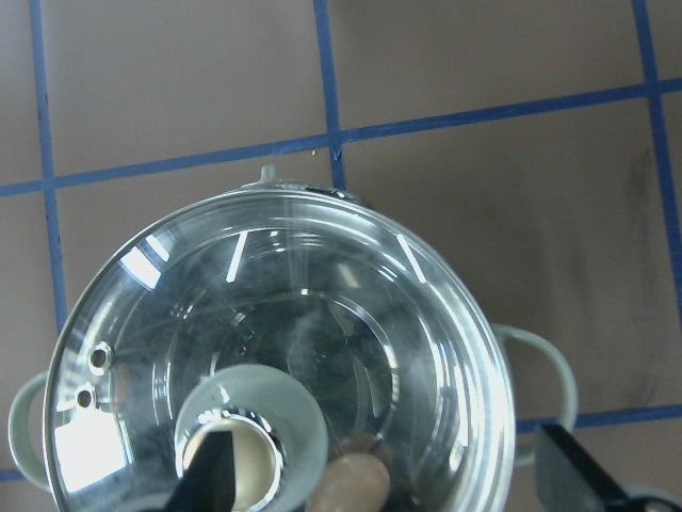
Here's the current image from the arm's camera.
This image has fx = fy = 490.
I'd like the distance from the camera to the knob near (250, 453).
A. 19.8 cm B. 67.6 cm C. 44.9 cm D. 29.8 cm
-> A. 19.8 cm
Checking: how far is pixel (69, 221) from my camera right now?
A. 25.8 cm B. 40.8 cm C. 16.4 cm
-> B. 40.8 cm
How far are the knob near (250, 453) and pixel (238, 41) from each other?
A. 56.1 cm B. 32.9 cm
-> B. 32.9 cm
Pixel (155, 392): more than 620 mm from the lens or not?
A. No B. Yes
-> A. No
